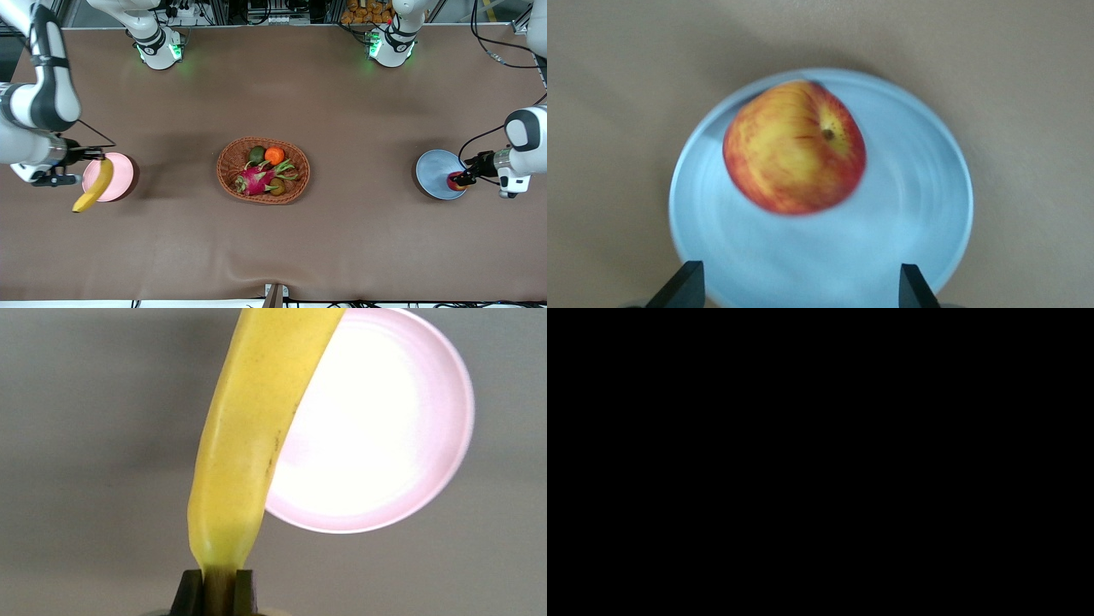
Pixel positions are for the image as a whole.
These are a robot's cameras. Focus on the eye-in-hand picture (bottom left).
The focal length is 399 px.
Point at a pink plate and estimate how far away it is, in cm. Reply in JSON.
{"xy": [398, 434], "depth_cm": 33.7}
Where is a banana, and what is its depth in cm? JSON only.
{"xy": [293, 354], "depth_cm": 13.5}
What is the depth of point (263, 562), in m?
0.41
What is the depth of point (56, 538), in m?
0.41
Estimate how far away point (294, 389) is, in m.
0.14
